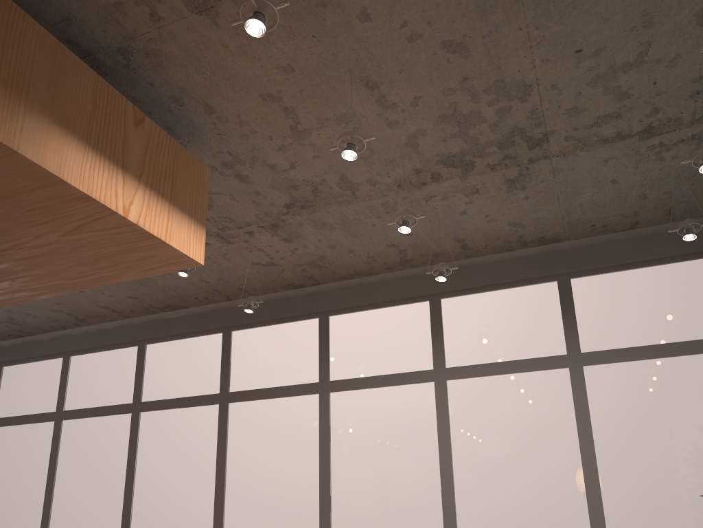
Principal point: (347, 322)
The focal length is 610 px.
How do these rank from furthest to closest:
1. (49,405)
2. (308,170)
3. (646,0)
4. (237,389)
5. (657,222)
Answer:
1. (49,405)
2. (237,389)
3. (657,222)
4. (308,170)
5. (646,0)

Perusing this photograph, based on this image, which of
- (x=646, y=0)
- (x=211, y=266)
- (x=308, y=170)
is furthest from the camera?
(x=211, y=266)

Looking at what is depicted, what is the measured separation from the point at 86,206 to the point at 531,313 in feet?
11.0

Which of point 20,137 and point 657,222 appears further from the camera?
point 657,222

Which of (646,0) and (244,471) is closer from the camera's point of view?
(646,0)

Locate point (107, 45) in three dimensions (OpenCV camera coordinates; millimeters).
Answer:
(-1080, -1251, 2732)

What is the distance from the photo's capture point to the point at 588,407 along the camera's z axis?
434cm

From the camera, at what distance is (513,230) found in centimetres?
456

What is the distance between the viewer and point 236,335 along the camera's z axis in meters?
5.74

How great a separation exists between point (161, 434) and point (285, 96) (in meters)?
3.75

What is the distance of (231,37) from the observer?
2703 mm

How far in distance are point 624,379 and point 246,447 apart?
312cm

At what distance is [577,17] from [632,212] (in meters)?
2.05

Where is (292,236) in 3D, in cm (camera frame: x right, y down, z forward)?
(-42, -66, 458)

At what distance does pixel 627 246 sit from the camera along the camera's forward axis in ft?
14.8

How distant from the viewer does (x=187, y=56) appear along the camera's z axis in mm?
2809

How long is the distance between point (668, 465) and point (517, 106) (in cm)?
258

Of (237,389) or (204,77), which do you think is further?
(237,389)

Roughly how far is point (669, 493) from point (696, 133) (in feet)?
7.46

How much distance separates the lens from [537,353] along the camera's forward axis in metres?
4.59

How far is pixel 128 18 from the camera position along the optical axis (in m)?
2.59

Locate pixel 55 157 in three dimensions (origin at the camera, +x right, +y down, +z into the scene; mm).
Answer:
(-1124, -635, 2335)

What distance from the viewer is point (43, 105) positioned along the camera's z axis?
2.32m
